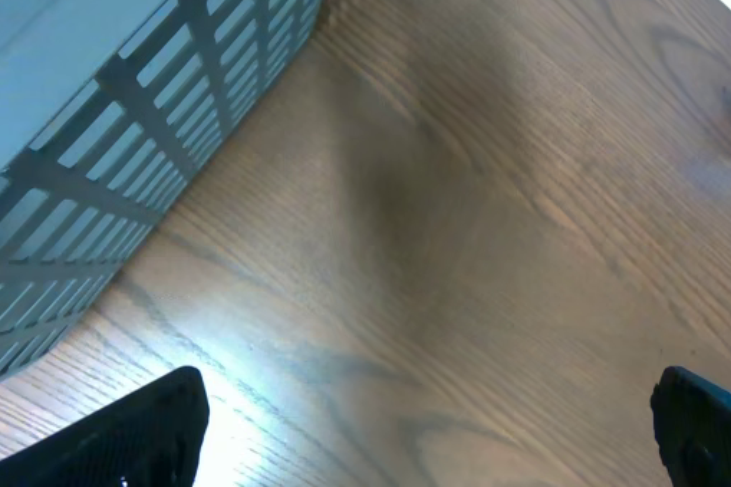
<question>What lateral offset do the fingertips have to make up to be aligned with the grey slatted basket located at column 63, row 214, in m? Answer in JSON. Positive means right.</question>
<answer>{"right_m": -0.144}</answer>
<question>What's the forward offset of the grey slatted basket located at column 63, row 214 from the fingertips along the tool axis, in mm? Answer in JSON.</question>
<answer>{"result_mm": 97}</answer>
